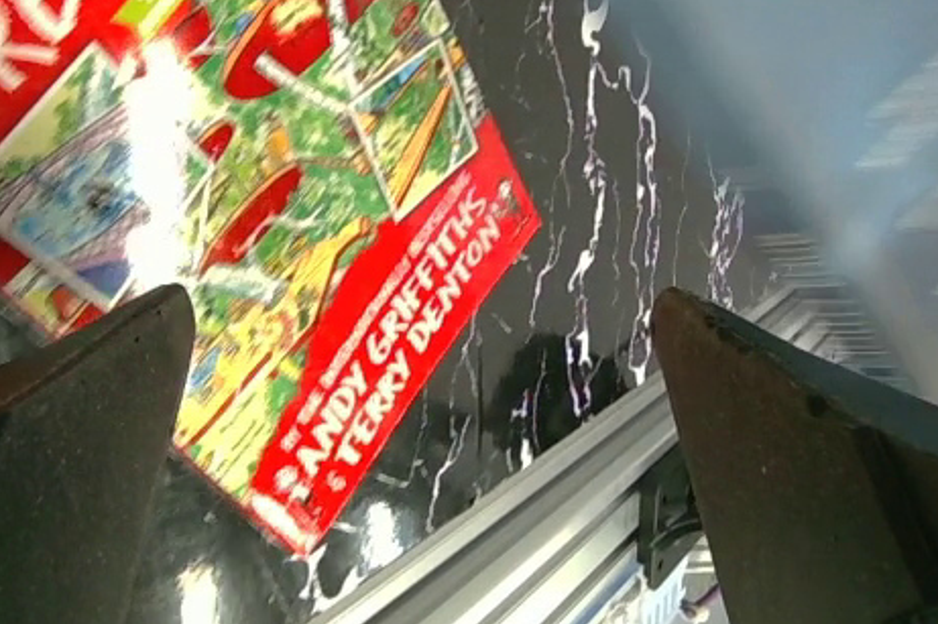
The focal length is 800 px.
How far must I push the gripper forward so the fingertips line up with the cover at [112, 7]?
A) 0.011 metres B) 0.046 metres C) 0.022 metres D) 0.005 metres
B
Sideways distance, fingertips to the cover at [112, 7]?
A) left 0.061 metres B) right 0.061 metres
A
